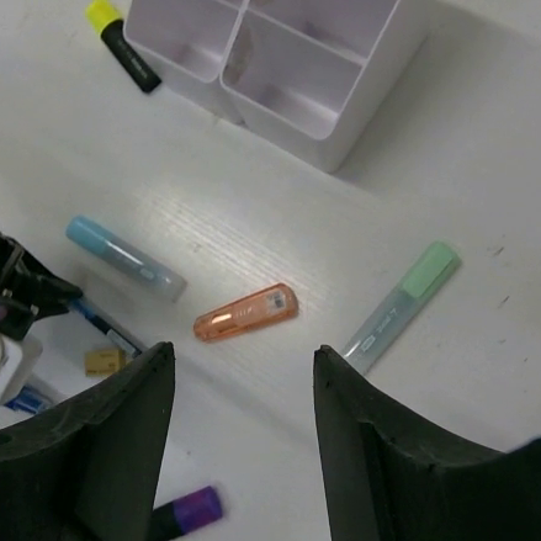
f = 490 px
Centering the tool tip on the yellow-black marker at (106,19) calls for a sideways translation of 14 centimetres to the left.
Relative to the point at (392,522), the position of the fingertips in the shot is higher.
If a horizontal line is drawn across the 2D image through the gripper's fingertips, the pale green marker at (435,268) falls above it.
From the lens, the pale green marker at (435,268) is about 35 centimetres away.
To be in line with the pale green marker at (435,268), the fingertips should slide 13 centimetres to the right.
